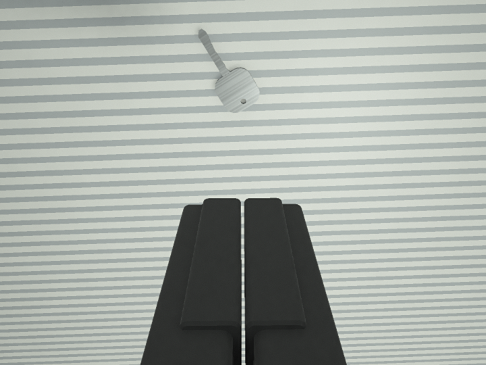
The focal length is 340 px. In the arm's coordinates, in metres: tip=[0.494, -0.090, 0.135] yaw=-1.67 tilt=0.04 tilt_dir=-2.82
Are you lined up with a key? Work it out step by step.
Key: at (231, 81)
Going straight down, the gripper lands at: (238, 84)
Error right in the image ≈ -0.005 m
Error up in the image ≈ 0.002 m
Image right, in the arm's axes = (cos(yaw), sin(yaw)) = (cos(-1.67), sin(-1.67)) = (-0.099, -0.995)
Image up, in the arm's axes = (-sin(yaw), cos(yaw)) = (0.995, -0.099)
Move = error right × image right + error up × image up = -0.005 × (-0.099, -0.995) + 0.002 × (0.995, -0.099) = (0.002, 0.005) m
Target = tip + move = (0.494, -0.090) + (0.002, 0.005) = (0.496, -0.085) m
Distance to move = √(0.002² + 0.005²) = 0.005 m
Lined up (within 0.02 m)? 0.005 < 0.02, so yes
